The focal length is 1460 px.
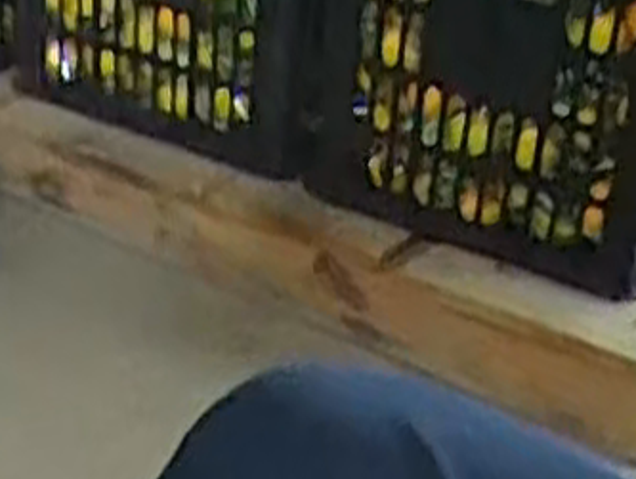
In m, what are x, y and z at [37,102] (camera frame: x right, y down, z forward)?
(-0.319, -0.156, 1.661)

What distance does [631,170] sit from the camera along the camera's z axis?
4.298 ft

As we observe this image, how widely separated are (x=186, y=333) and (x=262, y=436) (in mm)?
888

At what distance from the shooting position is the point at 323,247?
142.5 centimetres

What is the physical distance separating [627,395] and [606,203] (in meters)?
0.181

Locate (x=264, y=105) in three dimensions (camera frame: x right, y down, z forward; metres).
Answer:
(-0.056, -0.140, 1.528)

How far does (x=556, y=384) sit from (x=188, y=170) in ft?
1.549

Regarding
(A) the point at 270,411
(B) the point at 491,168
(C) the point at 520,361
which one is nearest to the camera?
(A) the point at 270,411

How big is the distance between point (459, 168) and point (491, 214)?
5.5 centimetres

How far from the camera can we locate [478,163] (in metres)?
1.408

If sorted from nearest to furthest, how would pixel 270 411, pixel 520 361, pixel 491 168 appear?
1. pixel 270 411
2. pixel 520 361
3. pixel 491 168

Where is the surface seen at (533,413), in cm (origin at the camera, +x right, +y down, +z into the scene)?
(18.8, 15.2, 126.5)

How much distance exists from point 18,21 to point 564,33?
829 mm

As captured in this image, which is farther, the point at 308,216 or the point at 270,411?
the point at 308,216

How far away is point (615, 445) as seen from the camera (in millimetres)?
1292

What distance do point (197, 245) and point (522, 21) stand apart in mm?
395

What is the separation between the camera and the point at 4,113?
1635 millimetres

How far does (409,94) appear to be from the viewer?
1.429 meters

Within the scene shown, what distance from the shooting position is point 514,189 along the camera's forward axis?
4.548 ft

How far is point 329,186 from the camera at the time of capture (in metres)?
1.525

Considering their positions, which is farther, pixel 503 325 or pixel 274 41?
pixel 274 41

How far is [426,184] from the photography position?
1.426 meters
